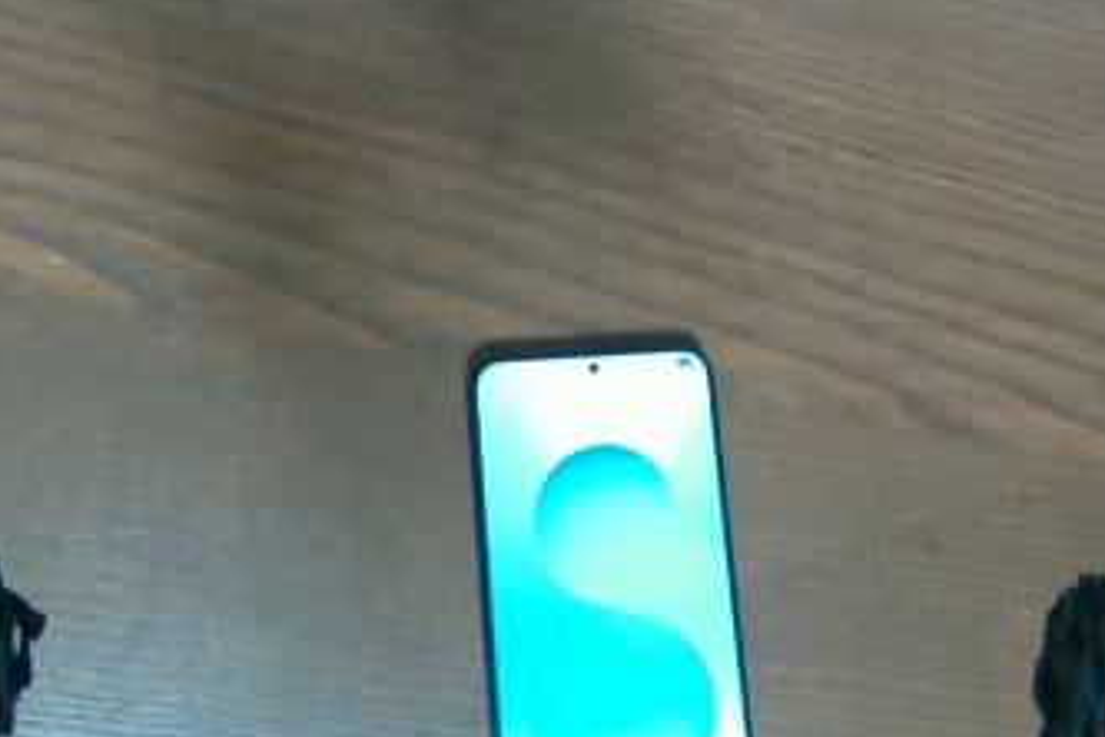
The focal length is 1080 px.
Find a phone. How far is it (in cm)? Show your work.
Position in the image: (605, 552)
Endpoints: (484, 607), (735, 588)
Apparent span = sqrt((735 - 484)^2 + (607 - 588)^2) = 252 px
True span ≈ 7.5 cm
Distance = focal length * true span / apparent span = 1080 * 7.5 / 252 = 32.1 cm
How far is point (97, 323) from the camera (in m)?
0.30
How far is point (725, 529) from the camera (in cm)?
32.2
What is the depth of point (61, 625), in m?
0.28
